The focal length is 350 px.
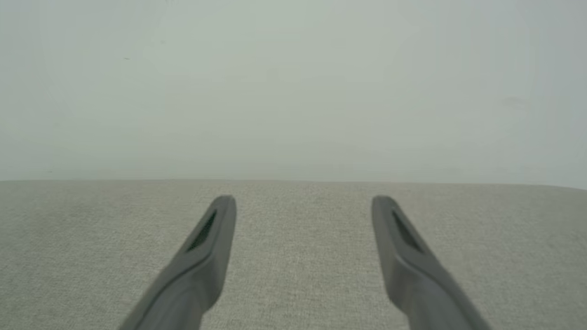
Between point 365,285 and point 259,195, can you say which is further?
point 259,195

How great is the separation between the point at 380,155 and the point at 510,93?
0.755ft

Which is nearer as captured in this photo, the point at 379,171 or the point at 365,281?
the point at 365,281

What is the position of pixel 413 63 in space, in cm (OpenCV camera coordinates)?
(19.3, -16.3, 55.5)

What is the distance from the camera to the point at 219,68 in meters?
0.601

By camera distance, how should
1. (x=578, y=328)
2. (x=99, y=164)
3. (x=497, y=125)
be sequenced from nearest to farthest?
(x=578, y=328) → (x=497, y=125) → (x=99, y=164)

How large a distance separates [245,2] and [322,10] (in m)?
0.121

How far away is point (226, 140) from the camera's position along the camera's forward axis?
65.7cm

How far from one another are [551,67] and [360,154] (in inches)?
12.94

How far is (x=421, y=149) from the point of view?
612 mm

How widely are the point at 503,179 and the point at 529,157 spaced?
5.7 cm

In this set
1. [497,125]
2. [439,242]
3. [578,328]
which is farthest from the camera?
[497,125]

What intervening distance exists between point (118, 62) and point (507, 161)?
717 mm

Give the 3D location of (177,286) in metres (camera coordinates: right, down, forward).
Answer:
(-0.026, 0.028, 0.076)

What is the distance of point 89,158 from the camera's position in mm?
721

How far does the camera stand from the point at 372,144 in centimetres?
62.1

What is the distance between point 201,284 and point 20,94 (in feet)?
2.652

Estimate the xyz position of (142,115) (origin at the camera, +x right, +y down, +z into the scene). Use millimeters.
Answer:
(-286, -93, 661)

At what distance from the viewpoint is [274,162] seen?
66.3cm

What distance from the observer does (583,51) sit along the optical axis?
51.4 centimetres

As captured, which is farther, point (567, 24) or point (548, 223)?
point (567, 24)

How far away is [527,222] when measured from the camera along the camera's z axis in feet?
1.214

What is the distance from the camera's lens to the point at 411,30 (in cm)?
53.6
